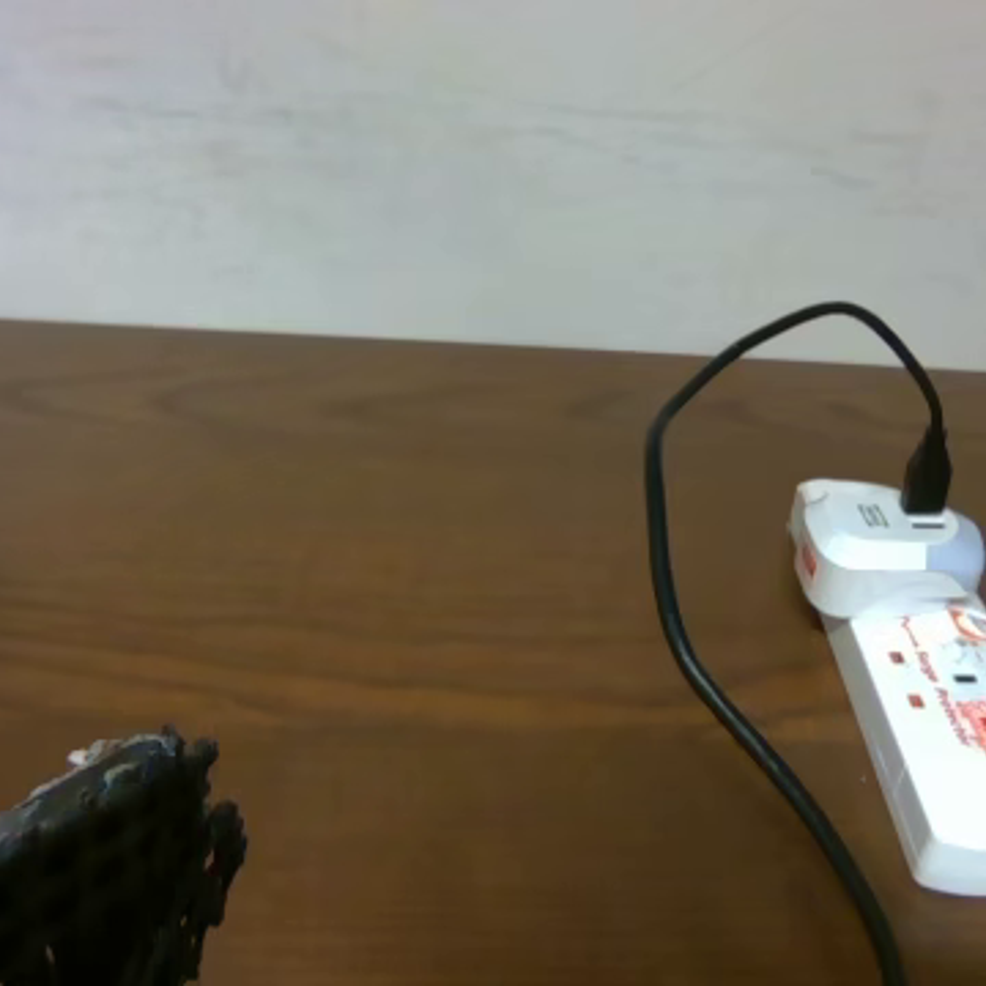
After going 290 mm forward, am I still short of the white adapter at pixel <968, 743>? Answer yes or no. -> No.
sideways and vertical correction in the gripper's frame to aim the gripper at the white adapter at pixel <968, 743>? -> Right 113 mm, down 129 mm.
